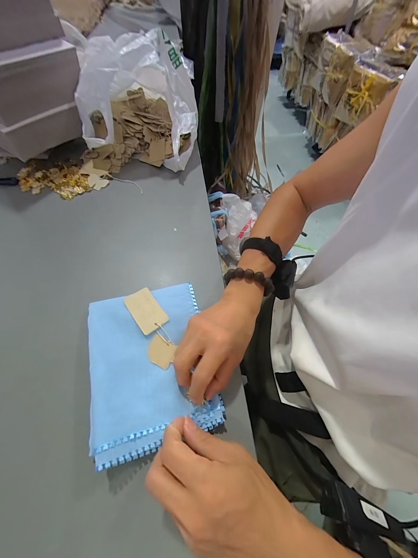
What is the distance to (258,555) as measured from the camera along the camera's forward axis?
17.2 centimetres

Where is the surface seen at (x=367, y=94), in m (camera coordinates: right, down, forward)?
(0.842, -0.978, 1.151)

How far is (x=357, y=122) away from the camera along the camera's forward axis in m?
1.231

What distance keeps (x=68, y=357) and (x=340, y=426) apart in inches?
20.19

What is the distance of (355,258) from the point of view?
0.275 m

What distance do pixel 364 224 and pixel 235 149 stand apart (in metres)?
1.032

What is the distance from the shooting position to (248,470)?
20.1 cm

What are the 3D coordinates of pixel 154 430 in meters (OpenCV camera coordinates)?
(-0.062, 0.173, 0.248)

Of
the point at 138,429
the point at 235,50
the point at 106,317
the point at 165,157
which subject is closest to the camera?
the point at 138,429

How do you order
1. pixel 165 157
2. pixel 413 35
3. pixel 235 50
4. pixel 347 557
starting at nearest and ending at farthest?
pixel 347 557 → pixel 165 157 → pixel 235 50 → pixel 413 35

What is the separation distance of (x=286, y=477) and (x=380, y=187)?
0.451 meters

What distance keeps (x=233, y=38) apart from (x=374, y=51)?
1.049 meters

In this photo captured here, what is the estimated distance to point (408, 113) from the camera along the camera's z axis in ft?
0.628

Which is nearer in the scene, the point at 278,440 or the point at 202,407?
the point at 202,407

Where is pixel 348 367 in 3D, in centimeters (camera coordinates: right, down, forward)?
(15.8, 10.0, 24.6)

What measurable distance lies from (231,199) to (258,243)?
2.761 feet

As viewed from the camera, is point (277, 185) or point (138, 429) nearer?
point (138, 429)

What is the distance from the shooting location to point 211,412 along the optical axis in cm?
26.7

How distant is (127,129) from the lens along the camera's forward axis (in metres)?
0.525

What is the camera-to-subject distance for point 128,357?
280mm

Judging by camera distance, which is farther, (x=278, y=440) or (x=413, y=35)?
(x=413, y=35)

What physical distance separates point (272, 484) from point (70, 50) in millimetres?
755

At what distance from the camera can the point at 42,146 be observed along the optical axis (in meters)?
0.461
